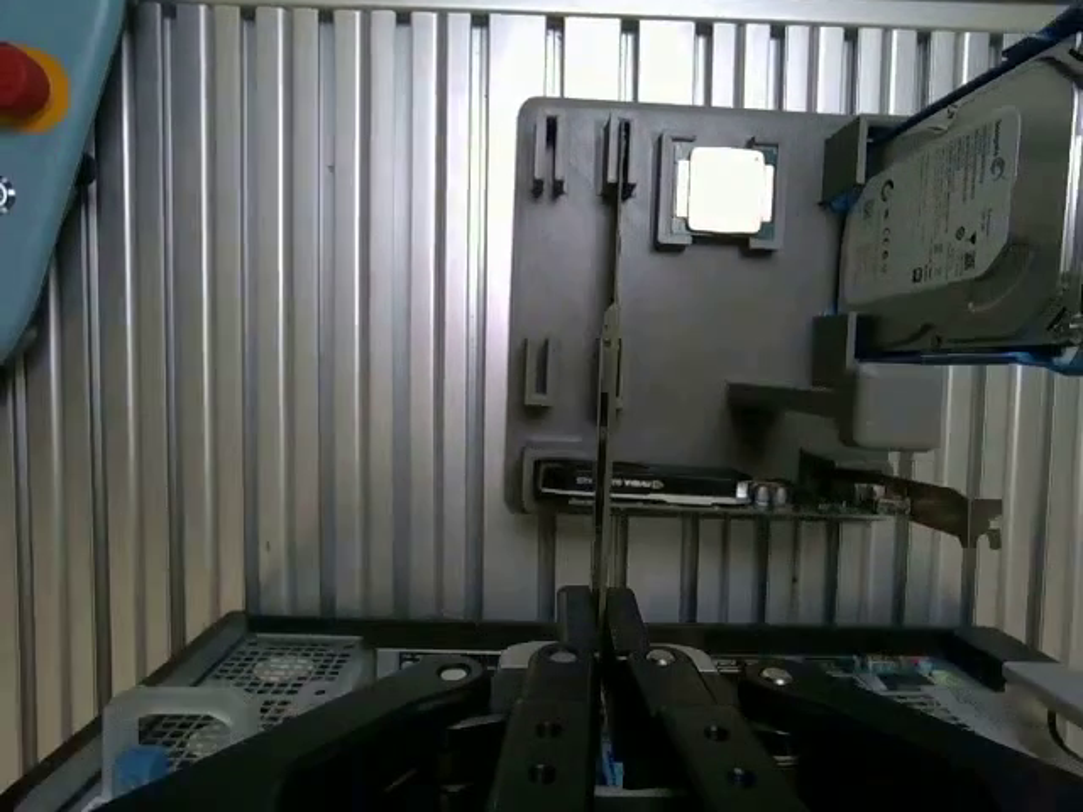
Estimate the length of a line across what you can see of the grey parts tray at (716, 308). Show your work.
True span ≈ 16.9 cm
Opposite edges: (512, 303), (830, 310)
Span in pixels = √((830 − 512)² + (310 − 303)²) = 318 px
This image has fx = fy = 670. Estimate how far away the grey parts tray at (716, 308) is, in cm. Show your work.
Distance = focal length × true span ÷ span in pixels = 670 × 16.9 ÷ 318 = 35.6 cm
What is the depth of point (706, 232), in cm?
33.7
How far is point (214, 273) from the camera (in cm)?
34.7
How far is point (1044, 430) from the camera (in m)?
0.372
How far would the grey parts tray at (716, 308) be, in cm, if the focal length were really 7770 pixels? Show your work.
Distance = focal length × true span ÷ span in pixels = 7770 × 16.9 ÷ 318 = 412.9 cm
